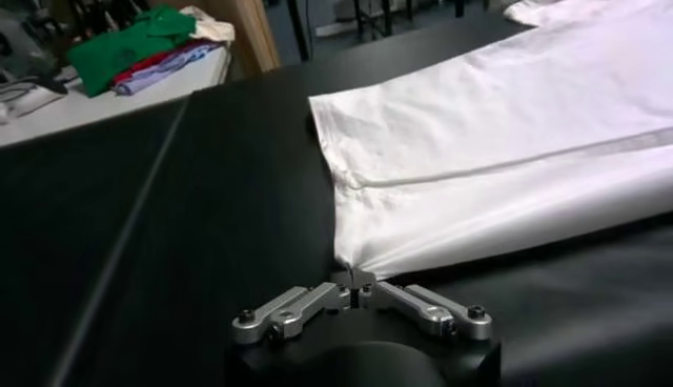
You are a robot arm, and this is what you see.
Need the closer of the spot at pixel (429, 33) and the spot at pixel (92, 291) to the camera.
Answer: spot at pixel (92, 291)
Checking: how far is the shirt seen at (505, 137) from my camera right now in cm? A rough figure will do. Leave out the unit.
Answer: 33
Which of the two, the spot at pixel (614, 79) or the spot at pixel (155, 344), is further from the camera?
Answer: spot at pixel (614, 79)
